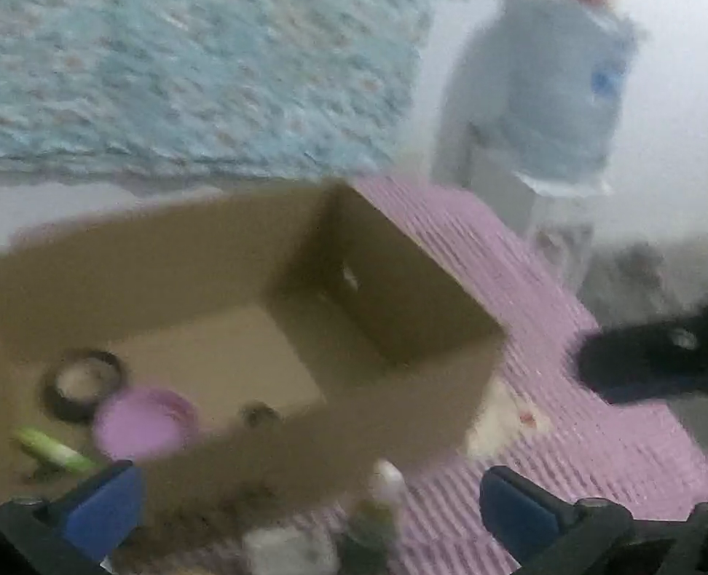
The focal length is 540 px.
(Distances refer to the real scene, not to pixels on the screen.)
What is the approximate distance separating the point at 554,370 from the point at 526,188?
0.727 meters

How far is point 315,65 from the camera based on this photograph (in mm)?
977

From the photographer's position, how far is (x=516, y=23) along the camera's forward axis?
103.8 centimetres

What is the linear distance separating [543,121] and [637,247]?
791mm

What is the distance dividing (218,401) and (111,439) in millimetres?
85

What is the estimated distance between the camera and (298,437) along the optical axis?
243mm

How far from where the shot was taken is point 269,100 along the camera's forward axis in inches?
38.74

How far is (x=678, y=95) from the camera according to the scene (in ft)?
4.296

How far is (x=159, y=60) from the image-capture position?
85.5 centimetres

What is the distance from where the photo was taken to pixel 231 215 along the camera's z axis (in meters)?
0.395

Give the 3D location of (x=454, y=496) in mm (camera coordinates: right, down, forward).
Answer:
(67, 134, 326)

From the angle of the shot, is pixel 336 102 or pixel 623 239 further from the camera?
pixel 623 239

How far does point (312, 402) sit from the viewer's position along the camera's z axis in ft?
1.244

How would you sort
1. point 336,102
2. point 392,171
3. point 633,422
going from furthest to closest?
point 392,171, point 336,102, point 633,422

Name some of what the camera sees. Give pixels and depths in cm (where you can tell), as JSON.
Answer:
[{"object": "flowered teal cloth", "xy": [121, 22], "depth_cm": 78.5}, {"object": "open cardboard box", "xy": [405, 364]}, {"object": "small bottle", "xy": [383, 506], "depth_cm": 23.4}, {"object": "purple lid", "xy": [144, 423], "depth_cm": 33.1}, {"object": "purple checked cloth", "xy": [587, 437], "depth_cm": 37.1}, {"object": "black tape roll", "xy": [84, 382], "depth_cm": 35.3}]

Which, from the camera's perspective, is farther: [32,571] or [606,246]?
[606,246]

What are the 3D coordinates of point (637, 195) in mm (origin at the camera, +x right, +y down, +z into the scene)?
(872, -296, 1478)

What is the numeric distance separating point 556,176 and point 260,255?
2.809 feet
